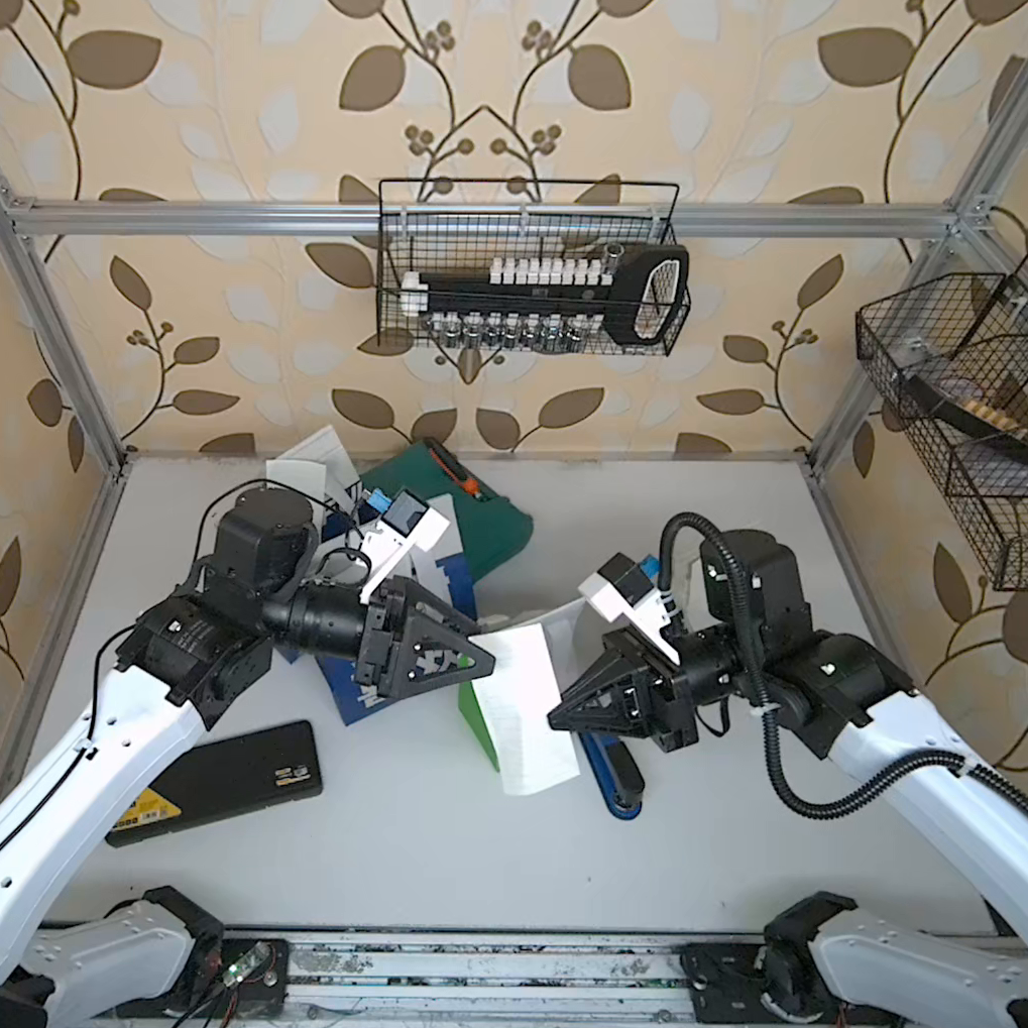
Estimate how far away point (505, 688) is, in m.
0.61
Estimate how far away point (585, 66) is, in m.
0.81
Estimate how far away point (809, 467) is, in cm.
124.8
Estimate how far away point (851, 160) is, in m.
0.89
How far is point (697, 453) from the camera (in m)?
1.25
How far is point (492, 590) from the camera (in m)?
1.08
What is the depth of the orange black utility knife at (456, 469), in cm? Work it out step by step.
Edge pixels: (425, 439), (486, 499)
Real size ≈ 13.0 cm
Size in pixels = √((486 - 425)² + (499 - 439)²) = 86 px
Focal length ≈ 740 px
Distance from the camera = focal length × real size / size in pixels = 740 × 13.0 / 86 = 111.9 cm
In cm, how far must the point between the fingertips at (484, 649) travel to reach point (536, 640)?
4.2
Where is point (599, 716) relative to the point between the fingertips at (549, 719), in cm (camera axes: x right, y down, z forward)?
4.3, 0.0, 0.9
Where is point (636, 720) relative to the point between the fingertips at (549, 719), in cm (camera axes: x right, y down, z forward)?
6.8, -0.2, -1.0
